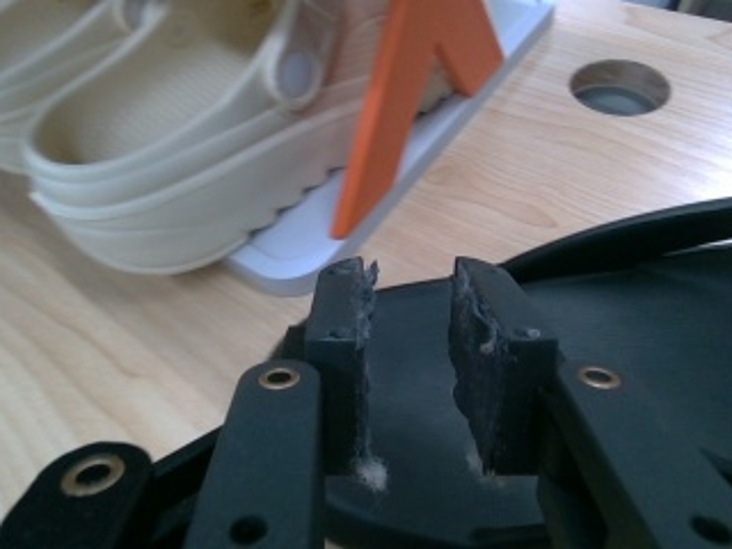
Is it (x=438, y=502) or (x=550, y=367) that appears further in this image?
(x=438, y=502)

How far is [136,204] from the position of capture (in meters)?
0.172

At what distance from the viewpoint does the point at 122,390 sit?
190 millimetres

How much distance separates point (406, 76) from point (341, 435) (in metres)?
0.150

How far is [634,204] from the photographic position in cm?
21.2

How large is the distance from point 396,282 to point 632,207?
10.7cm

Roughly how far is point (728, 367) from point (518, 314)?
4.73 inches

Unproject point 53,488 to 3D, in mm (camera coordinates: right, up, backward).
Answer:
(-35, -24, -56)

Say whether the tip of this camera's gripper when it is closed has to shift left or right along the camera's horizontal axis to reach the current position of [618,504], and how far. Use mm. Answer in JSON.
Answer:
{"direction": "right", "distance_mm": 17}

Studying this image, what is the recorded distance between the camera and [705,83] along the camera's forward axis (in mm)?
253

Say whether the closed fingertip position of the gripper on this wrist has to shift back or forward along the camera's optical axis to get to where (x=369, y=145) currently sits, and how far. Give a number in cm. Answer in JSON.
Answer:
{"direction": "forward", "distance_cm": 7.4}

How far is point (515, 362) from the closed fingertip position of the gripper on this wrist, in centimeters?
4.1

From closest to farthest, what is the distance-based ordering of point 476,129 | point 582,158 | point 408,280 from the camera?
point 408,280 < point 582,158 < point 476,129

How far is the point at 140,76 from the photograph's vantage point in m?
0.214

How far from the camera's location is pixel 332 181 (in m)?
0.225

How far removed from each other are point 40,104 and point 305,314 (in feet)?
0.505

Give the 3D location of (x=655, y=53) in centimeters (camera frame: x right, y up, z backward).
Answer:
(16.1, 12.2, -27.2)

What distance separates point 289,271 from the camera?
7.82 inches

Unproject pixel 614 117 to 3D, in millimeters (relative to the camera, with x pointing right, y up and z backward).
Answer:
(124, 78, -246)

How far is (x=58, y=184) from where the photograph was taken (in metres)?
0.168

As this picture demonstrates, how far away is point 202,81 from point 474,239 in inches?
5.57

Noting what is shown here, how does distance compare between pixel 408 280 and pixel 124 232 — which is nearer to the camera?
pixel 124 232

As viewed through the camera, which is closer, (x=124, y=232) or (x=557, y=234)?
(x=124, y=232)

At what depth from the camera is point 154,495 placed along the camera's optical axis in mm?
60

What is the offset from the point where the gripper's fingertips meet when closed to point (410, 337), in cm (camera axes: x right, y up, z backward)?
(0.6, -1.6, -6.4)

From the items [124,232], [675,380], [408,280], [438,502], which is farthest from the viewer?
[408,280]

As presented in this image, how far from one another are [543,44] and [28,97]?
268 mm
